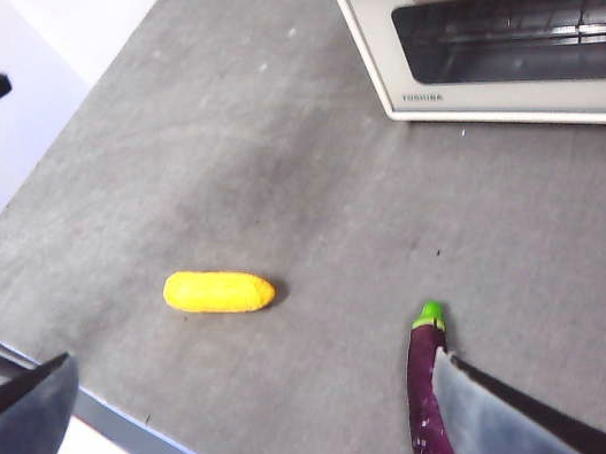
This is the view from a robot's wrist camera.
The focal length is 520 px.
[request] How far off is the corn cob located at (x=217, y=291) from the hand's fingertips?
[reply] The corn cob located at (x=217, y=291) is 39.5 centimeters away.
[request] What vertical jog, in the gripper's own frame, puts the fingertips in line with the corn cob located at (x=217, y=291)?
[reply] The gripper's vertical error to the corn cob located at (x=217, y=291), expressed in its own frame, is 13.9 centimeters down.
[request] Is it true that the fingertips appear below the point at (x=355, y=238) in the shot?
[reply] Yes.
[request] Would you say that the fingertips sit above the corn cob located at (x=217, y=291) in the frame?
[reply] No.
